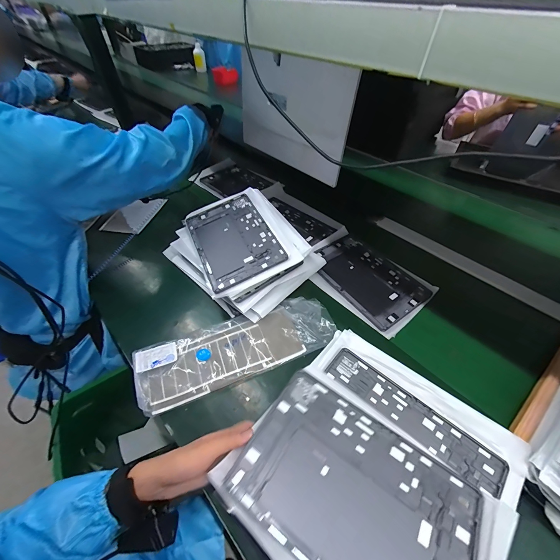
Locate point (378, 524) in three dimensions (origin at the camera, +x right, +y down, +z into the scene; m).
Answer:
(0.106, 0.264, 0.296)

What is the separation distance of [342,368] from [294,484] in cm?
18.8

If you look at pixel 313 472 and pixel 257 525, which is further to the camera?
pixel 313 472

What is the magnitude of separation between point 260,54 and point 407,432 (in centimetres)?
82.9

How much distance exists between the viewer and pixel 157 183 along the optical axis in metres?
0.633

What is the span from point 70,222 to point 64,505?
18.63 inches

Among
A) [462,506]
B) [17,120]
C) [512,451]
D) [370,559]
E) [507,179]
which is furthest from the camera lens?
[507,179]

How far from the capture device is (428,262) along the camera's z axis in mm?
741

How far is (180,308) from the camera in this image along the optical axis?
73.6 centimetres

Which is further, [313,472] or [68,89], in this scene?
[68,89]

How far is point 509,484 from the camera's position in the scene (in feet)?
1.142

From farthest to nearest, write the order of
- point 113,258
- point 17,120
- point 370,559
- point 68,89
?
point 68,89 > point 113,258 > point 17,120 > point 370,559

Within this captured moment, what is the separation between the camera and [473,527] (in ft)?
0.988

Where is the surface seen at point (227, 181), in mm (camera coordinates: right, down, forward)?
(-183, -345, 959)

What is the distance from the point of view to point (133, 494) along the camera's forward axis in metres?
0.321

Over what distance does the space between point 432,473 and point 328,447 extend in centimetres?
12.7

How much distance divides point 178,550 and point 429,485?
439 millimetres

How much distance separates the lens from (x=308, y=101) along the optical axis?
69.9cm

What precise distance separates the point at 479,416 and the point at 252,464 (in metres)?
0.332

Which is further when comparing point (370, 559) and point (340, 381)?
point (340, 381)

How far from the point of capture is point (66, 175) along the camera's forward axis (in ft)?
1.556

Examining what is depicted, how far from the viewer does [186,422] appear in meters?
0.466

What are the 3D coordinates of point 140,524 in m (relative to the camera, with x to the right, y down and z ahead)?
(-0.162, 0.283, 0.317)
